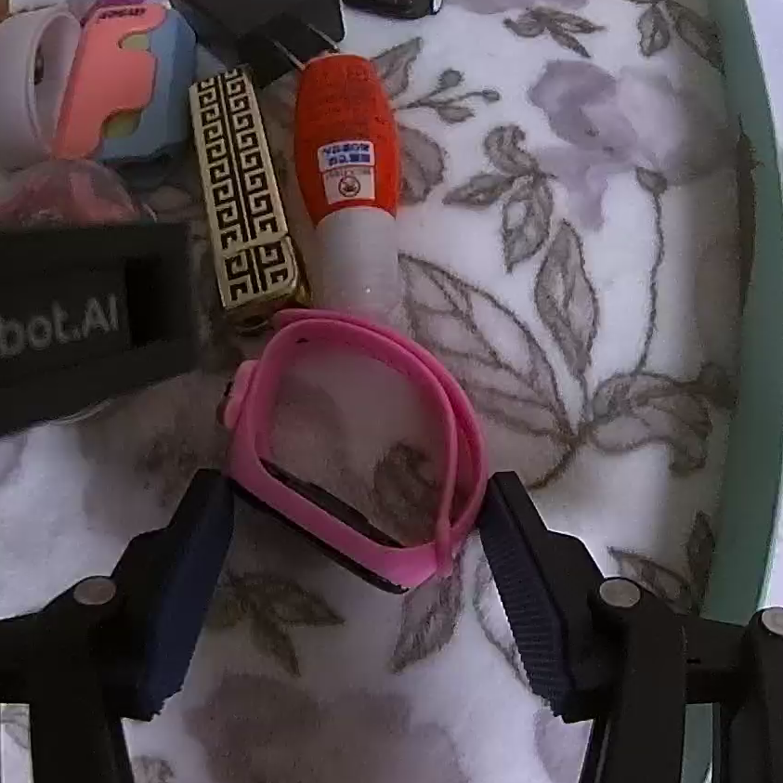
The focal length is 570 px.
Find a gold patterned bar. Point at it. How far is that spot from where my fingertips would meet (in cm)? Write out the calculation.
Where the fingertips would meet: pixel (355, 488), depth ~ 12.9 cm
Gold patterned bar: pixel (259, 278), depth ~ 13.1 cm
Forward = object depth - fingertip depth = 13.1 - 12.9 = 0.2 cm
Right of the fingertips ~ -2.2 cm
Down from the fingertips ~ -4.9 cm
Distance = sqrt(forward**2 + right**2 + down**2) = sqrt(0.2**2 + (-2.2)**2 + (-4.9)**2) = 5.4 cm
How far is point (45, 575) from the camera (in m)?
0.13
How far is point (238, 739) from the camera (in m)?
0.11
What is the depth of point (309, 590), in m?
0.12
